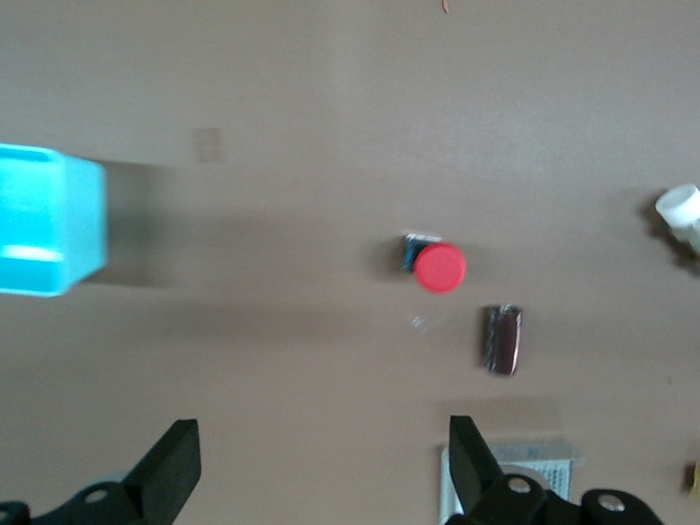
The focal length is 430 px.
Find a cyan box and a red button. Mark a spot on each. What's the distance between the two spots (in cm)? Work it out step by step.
Cyan box: at (63, 243), depth ≈ 31.4 cm
Red button: at (441, 263), depth ≈ 31.5 cm
Gap across the image ≈ 28.2 cm
Depth gap = 31.5 − 31.4 = 0.1 cm
Distance = √(gap across the image² + depth gap²) = √(28.2² + 0.1²) = 28.2 cm
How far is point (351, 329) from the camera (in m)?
0.402
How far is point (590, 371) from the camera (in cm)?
42.0
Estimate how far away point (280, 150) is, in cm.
36.7
